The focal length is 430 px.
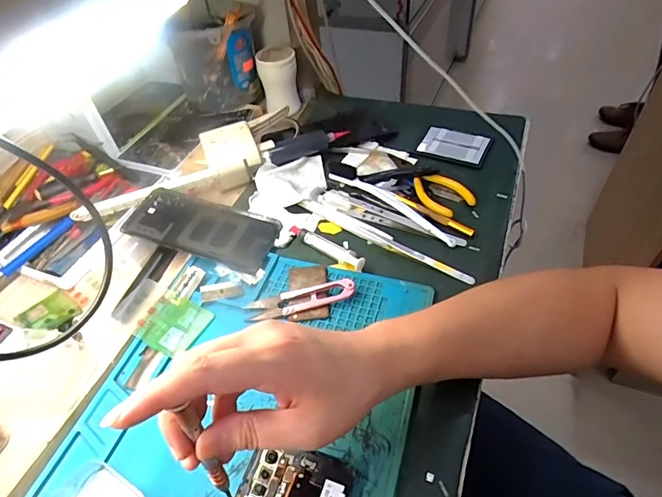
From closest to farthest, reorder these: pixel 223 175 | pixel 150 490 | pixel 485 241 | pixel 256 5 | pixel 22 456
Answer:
pixel 150 490, pixel 22 456, pixel 485 241, pixel 223 175, pixel 256 5

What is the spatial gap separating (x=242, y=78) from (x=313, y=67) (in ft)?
0.335

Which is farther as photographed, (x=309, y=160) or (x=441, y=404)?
(x=309, y=160)

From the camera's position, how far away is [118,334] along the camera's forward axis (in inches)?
16.16

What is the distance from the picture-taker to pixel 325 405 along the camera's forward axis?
0.791 ft

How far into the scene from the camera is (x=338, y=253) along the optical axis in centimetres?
43.8

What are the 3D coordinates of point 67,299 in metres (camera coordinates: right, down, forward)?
(-0.267, 0.052, 0.440)

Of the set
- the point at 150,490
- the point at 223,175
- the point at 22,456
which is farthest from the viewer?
the point at 223,175

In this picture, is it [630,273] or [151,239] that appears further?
[151,239]

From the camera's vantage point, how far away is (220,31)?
0.544 m

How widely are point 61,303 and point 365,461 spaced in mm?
334

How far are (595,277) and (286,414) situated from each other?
0.906 feet

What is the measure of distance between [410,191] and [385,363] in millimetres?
278

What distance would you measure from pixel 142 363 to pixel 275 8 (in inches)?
19.22

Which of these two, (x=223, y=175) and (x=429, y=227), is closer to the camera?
(x=429, y=227)

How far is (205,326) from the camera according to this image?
397 millimetres

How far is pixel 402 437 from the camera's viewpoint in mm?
320

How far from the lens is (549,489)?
0.498 m

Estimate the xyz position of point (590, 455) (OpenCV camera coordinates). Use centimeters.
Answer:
(68.5, 54.6, 114.6)

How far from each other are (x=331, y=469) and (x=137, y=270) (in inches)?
10.87

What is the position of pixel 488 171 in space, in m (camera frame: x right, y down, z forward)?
(0.183, -0.089, 0.503)

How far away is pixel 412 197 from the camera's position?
49.4 cm

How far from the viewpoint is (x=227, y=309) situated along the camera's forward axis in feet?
1.345
